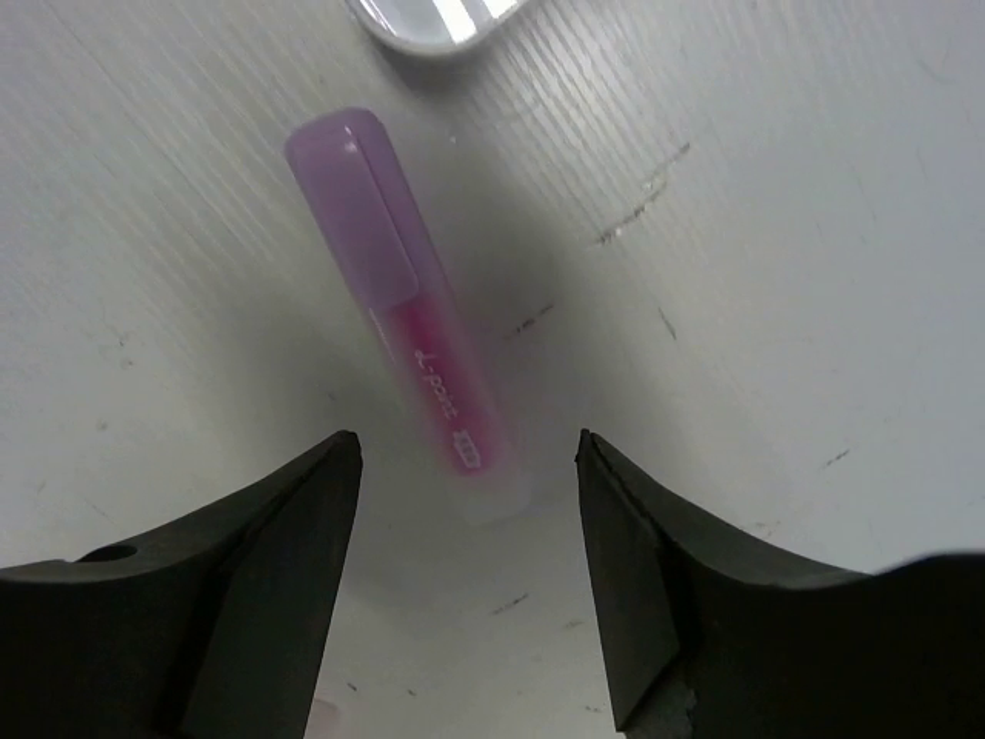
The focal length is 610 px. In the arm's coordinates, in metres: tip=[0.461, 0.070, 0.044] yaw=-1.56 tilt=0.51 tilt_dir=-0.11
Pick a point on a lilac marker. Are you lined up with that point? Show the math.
Lilac marker: at (404, 330)
Spot straight below the gripper: (465, 414)
Error right in the picture ≈ -0.016 m
Error up in the picture ≈ 0.023 m
Picture right, in the arm's axes = (cos(yaw), sin(yaw)) = (cos(-1.56), sin(-1.56)) = (0.011, -1.000)
Picture up, in the arm's axes = (-sin(yaw), cos(yaw)) = (1.000, 0.011)
Move = error right × picture right + error up × picture up = -0.016 × (0.011, -1.000) + 0.023 × (1.000, 0.011) = (0.023, 0.016) m
Goal = tip + move = (0.461, 0.070) + (0.023, 0.016) = (0.484, 0.086) m
Distance to move = √(0.023² + 0.016²) = 0.028 m
Lined up (within 0.02 m)? 0.028 ≥ 0.02, so no
